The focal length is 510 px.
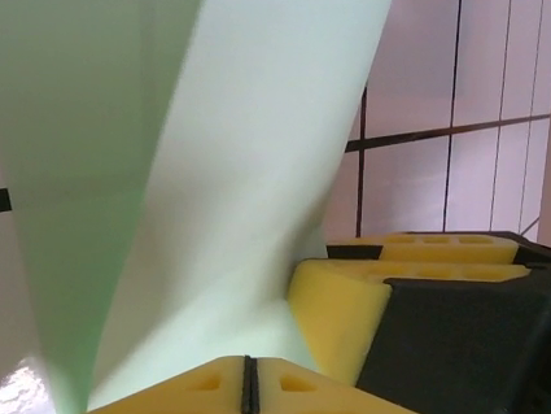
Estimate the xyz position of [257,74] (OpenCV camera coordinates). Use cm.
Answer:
(-0.5, -3.4, 13.2)

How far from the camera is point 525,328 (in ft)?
0.36

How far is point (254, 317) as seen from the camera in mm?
148

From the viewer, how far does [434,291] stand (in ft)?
0.38

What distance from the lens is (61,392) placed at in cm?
9.9

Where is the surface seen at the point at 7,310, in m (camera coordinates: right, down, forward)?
(-0.047, 0.018, 0.088)

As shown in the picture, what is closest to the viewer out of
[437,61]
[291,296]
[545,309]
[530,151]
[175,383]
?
[175,383]

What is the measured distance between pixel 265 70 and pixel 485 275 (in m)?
0.08

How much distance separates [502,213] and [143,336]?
0.34 meters

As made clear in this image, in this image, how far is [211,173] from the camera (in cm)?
12.5

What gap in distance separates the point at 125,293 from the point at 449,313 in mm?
70

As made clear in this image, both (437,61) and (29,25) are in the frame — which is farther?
(437,61)

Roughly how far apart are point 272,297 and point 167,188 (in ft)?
0.18

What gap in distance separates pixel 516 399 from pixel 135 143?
97mm

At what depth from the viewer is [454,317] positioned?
4.48 inches

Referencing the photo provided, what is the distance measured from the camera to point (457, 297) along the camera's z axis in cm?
11.3

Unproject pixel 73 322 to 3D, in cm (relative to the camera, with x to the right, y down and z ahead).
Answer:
(-4.0, 2.3, 9.9)

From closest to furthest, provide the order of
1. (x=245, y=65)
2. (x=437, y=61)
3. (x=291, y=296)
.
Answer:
(x=245, y=65) < (x=291, y=296) < (x=437, y=61)

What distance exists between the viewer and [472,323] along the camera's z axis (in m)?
0.11

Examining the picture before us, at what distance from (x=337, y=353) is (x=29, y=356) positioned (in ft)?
0.23

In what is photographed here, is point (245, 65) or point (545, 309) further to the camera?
point (245, 65)

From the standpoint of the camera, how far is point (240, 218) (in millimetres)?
136
